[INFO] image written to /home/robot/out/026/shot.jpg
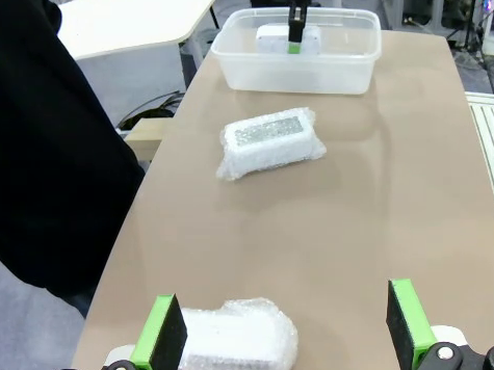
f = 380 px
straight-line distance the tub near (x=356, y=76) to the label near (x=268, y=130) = 21 centimeters
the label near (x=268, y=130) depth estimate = 61 centimeters
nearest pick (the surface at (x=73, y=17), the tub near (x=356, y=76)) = the tub near (x=356, y=76)
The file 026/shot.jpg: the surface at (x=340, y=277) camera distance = 48 centimeters
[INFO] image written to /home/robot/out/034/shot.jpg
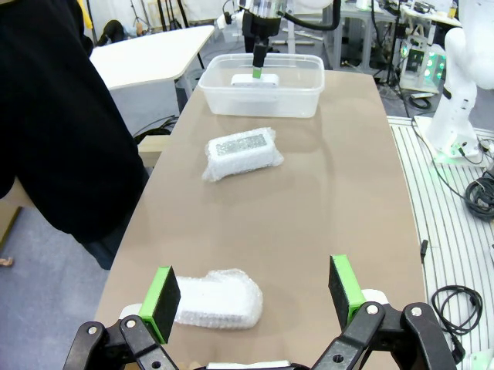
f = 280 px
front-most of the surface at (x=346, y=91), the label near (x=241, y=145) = the label near (x=241, y=145)
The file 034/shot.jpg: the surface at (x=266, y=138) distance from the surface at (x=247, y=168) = 8 centimeters
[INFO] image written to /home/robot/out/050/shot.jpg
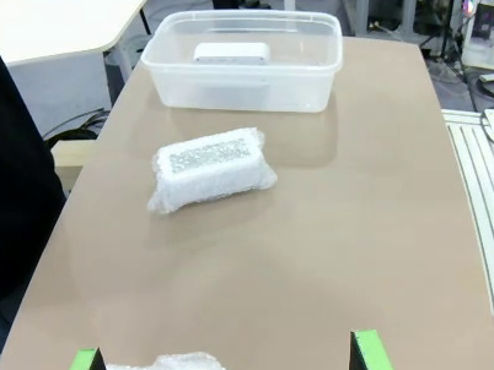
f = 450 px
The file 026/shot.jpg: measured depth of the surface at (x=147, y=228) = 59 centimeters
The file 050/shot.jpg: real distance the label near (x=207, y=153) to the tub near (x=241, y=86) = 16 centimeters
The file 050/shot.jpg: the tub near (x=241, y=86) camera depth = 71 centimeters
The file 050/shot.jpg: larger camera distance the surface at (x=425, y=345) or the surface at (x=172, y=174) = the surface at (x=172, y=174)
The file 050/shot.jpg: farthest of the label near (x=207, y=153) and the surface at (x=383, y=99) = the surface at (x=383, y=99)
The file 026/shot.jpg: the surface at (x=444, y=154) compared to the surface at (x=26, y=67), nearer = the surface at (x=26, y=67)
